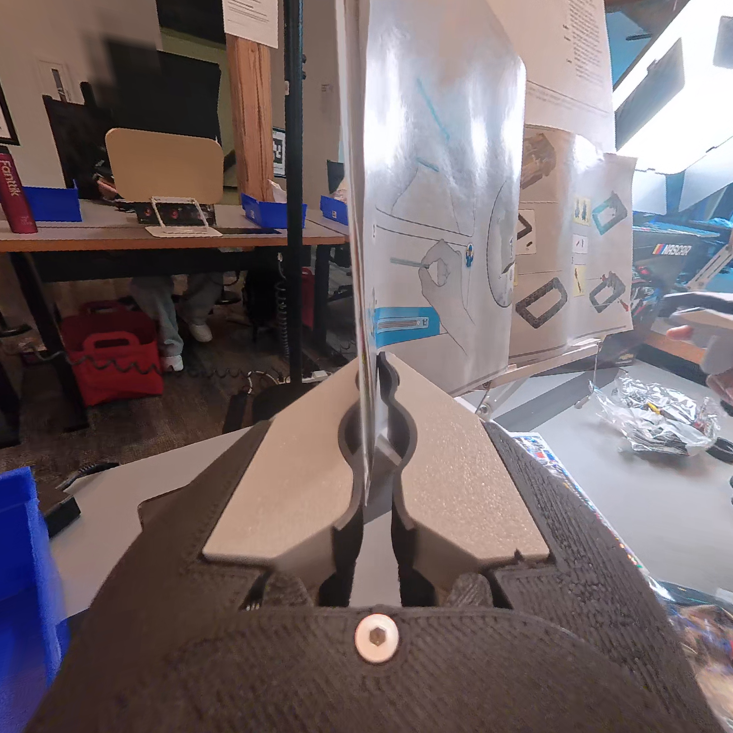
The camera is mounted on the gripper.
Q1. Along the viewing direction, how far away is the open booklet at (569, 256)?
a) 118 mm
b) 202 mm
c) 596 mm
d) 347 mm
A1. d

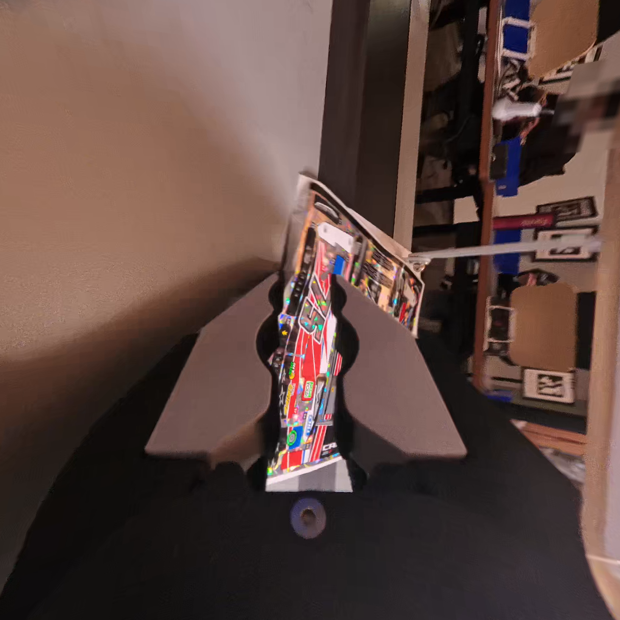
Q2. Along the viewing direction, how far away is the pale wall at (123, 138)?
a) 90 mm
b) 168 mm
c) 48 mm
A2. a

